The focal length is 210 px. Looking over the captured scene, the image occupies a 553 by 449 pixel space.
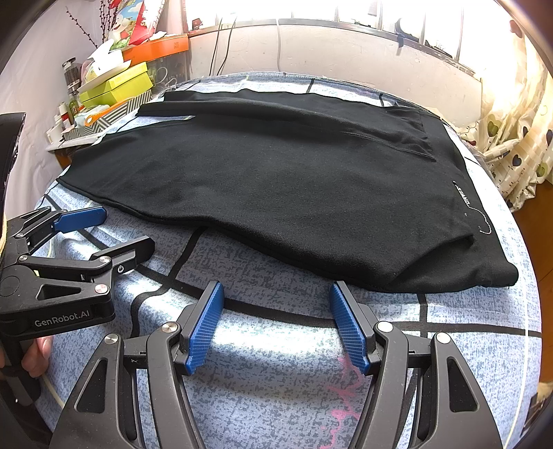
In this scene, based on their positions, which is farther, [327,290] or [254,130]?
[254,130]

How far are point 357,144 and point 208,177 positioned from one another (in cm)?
16.3

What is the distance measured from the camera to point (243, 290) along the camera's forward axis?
4.84 inches

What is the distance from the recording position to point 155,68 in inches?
18.67

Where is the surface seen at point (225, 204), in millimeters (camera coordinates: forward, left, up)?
(156, 37, 20)

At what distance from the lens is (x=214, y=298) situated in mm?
103

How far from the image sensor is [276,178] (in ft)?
0.587

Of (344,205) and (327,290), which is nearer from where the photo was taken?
(327,290)

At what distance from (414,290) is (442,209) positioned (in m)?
0.089

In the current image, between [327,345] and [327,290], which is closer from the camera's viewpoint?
[327,345]

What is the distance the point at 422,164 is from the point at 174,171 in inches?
10.56

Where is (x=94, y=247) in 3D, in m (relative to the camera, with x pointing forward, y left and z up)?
(0.140, 0.162, -0.014)

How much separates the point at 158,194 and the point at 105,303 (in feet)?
0.397

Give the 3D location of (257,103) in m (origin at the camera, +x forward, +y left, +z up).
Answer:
(0.251, 0.024, 0.173)

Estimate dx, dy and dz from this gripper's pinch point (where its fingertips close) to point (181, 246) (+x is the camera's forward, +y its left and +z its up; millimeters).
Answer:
(13, 68, 26)

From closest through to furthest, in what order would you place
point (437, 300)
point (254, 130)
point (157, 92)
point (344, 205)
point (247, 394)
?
point (247, 394)
point (437, 300)
point (344, 205)
point (254, 130)
point (157, 92)

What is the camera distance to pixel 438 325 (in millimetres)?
96

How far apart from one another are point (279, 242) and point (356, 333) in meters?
0.067

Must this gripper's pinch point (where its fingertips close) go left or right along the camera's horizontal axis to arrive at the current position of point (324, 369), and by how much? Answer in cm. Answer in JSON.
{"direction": "right", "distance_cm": 2.3}

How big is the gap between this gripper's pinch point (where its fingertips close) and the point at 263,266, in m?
0.017

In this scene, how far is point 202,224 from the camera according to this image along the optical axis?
0.454ft

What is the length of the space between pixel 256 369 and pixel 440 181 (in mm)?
237

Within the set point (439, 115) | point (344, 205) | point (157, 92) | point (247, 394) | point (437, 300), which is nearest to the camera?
point (247, 394)

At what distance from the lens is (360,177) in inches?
6.98

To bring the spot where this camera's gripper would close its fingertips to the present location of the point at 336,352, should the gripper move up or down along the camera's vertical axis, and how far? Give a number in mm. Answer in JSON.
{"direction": "down", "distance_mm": 24}

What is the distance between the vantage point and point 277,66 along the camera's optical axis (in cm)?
55.8

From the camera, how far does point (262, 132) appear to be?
23.7 centimetres
